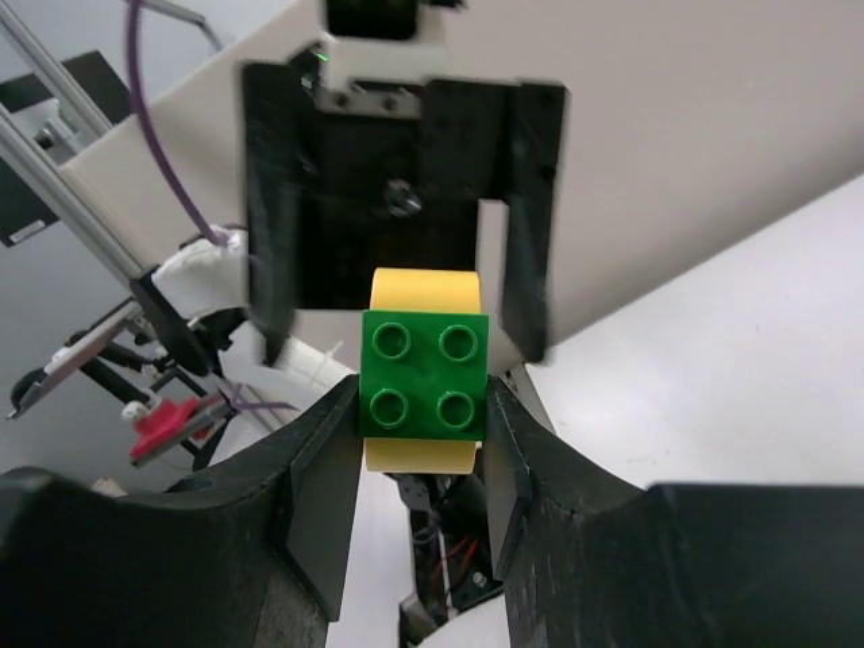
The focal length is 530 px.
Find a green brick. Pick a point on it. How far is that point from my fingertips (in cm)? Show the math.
Where the fingertips would meet: at (423, 388), depth ≈ 14.9 cm
Green brick: at (424, 361), depth ≈ 13.3 cm
Ahead = object depth − fingertip depth = 13.3 − 14.9 = -1.6 cm
Right of the fingertips ≈ 0.1 cm
Down from the fingertips ≈ -0.9 cm
Straight-line distance = √(ahead² + right² + down²) = √((-1.6)² + 0.1² + (-0.9)²) = 1.8 cm
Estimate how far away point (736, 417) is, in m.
0.494
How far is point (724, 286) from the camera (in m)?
0.660
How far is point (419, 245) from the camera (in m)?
0.237
